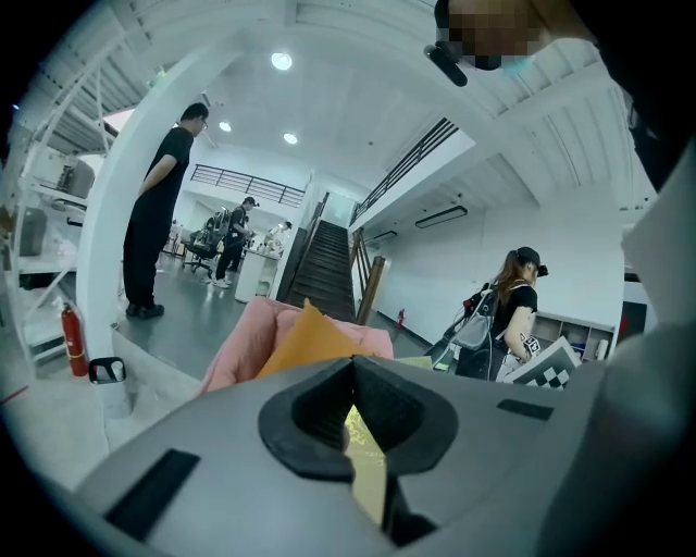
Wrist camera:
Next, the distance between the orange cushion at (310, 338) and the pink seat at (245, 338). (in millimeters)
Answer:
That's roughly 237 mm.
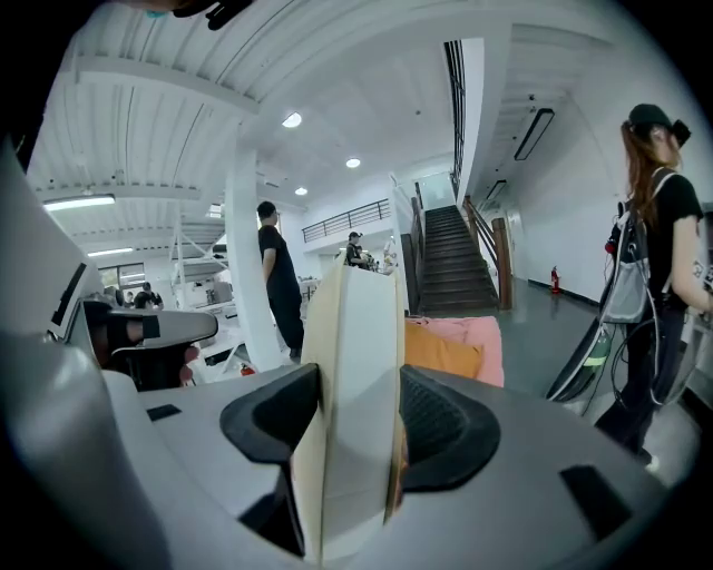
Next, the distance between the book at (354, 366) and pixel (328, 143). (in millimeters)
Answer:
That's roughly 5959 mm.
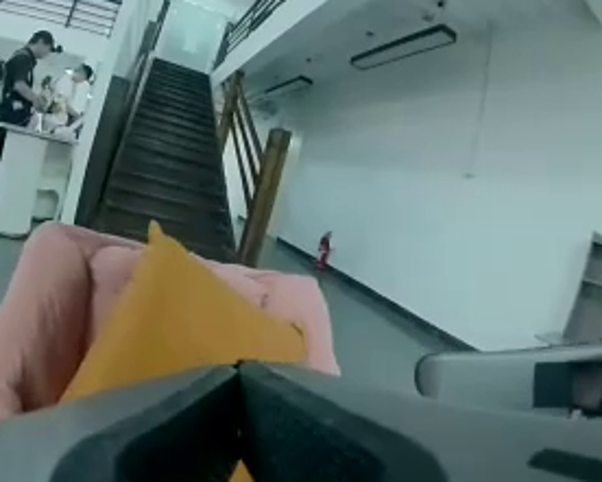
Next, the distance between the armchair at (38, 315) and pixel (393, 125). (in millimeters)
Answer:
That's roughly 3552 mm.
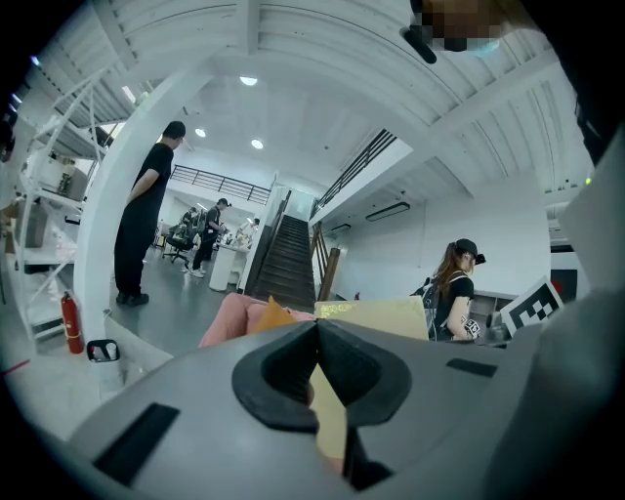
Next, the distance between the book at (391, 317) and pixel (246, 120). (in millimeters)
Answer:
That's roughly 6201 mm.
